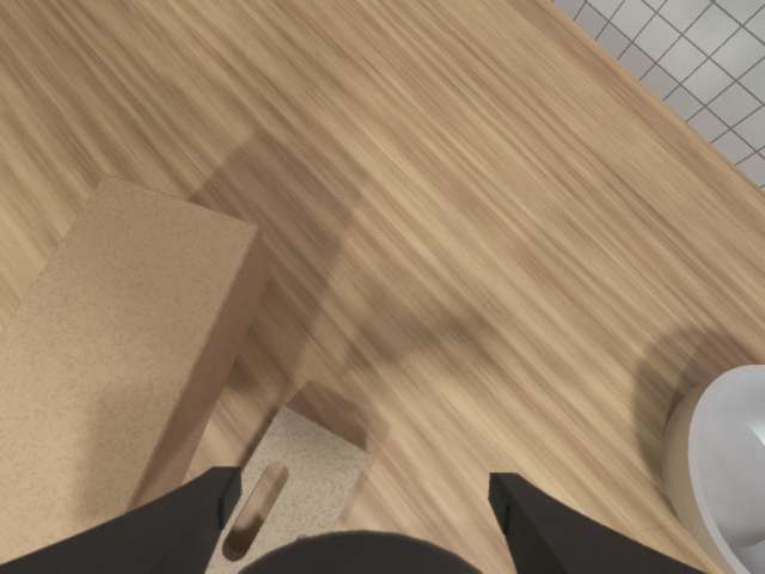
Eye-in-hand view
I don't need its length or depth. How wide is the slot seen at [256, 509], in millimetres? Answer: 9
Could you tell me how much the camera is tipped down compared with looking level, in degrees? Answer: 69
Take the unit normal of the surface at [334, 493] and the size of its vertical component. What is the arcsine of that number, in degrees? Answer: 90
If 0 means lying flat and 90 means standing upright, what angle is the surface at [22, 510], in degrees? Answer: 0
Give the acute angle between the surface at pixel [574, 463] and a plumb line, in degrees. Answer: 90
